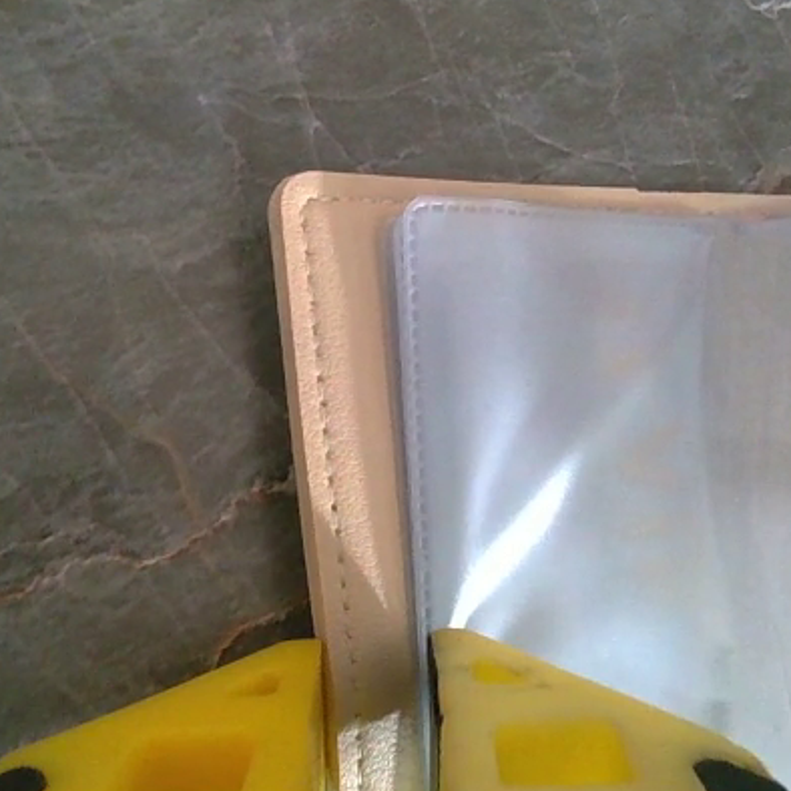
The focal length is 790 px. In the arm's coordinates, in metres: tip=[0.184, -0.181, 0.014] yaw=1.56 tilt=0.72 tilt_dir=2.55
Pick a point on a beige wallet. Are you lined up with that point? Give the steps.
Beige wallet: pixel (332, 217)
Where the gripper would land if lowered vertically: (387, 677)
Gap right in the image ≈ -0.008 m
Gap up in the image ≈ 0.055 m
Image right, in the arm's axes = (cos(yaw), sin(yaw)) = (cos(1.56), sin(1.56)) = (0.011, 1.000)
Image up, in the arm's axes = (-sin(yaw), cos(yaw)) = (-1.000, 0.011)
Move = gap right * image right + gap up * image up = -0.008 * (0.011, 1.000) + 0.055 * (-1.000, 0.011) = (-0.055, -0.007) m
Target = tip + move = (0.184, -0.181) + (-0.055, -0.007) = (0.129, -0.188) m
Distance to move = sqrt((-0.055)^2 + (-0.007)^2) = 0.055 m
Lined up (within 0.02 m)? 0.055 >= 0.02, so no
